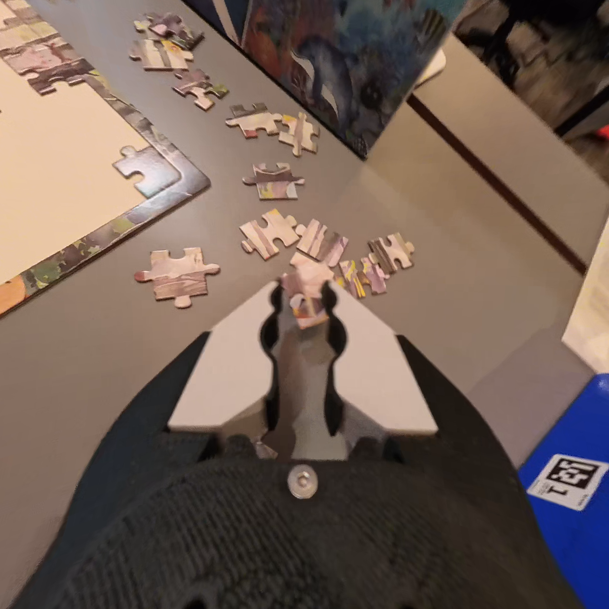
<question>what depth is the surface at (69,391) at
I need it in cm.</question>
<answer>13.6 cm</answer>
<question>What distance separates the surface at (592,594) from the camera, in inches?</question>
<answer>4.4 in</answer>
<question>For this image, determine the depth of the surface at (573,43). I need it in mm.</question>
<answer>2229 mm</answer>
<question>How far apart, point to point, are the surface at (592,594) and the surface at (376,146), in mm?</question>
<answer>319 mm</answer>
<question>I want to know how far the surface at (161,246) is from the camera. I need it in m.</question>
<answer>0.171 m</answer>
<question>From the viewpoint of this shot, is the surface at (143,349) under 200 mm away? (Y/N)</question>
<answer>Y</answer>
